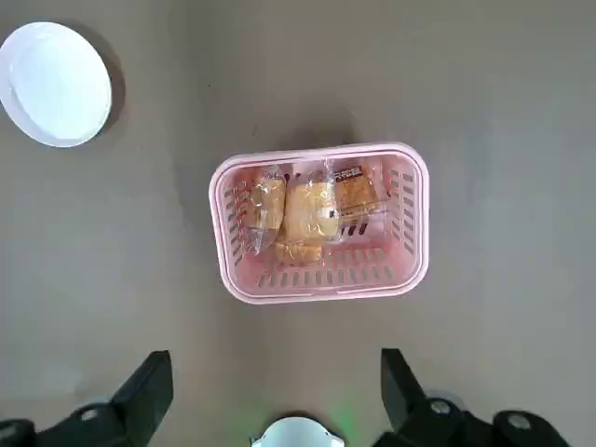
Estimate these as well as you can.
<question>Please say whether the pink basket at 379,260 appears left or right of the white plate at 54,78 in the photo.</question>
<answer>right</answer>
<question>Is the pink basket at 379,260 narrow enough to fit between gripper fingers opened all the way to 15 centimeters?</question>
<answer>nope</answer>
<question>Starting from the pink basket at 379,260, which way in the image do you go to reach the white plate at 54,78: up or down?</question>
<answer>up</answer>
